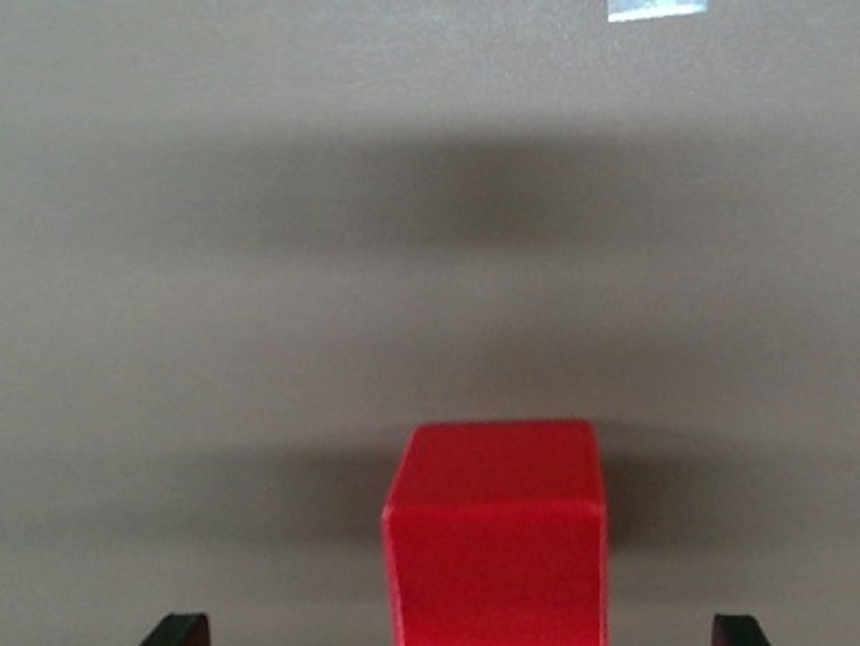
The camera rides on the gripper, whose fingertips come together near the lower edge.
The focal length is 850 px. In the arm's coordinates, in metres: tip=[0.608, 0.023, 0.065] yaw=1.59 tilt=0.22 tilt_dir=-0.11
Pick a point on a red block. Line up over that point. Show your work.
Red block: pixel (497, 502)
Where the gripper would land: (473, 557)
Gap right in the picture ≈ 0.006 m
Gap up in the picture ≈ 0.012 m
Picture right, in the arm's axes = (cos(yaw), sin(yaw)) = (cos(1.59), sin(1.59)) = (-0.019, 1.000)
Picture up, in the arm's axes = (-sin(yaw), cos(yaw)) = (-1.000, -0.019)
Move = gap right × picture right + gap up × picture up = 0.006 × (-0.019, 1.000) + 0.012 × (-1.000, -0.019) = (-0.012, 0.006) m
Target = tip + move = (0.608, 0.023) + (-0.012, 0.006) = (0.596, 0.029) m
Distance to move = √((-0.012)² + 0.006²) = 0.013 m
Lined up before moving (within 0.02 m)? 0.013 < 0.02, so yes
